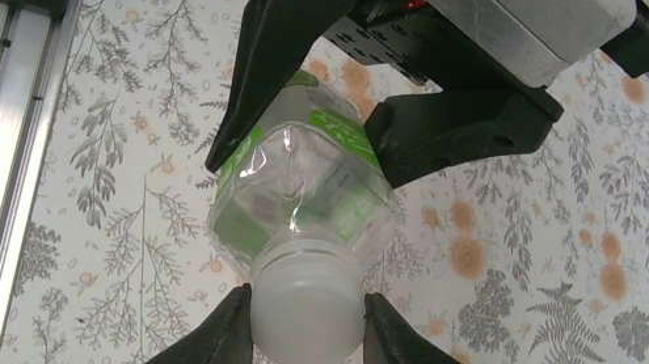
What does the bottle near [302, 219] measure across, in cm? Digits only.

6.4

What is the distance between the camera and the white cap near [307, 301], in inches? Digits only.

5.4

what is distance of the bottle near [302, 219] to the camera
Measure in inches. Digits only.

6.6

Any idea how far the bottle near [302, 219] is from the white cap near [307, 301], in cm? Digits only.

3.7

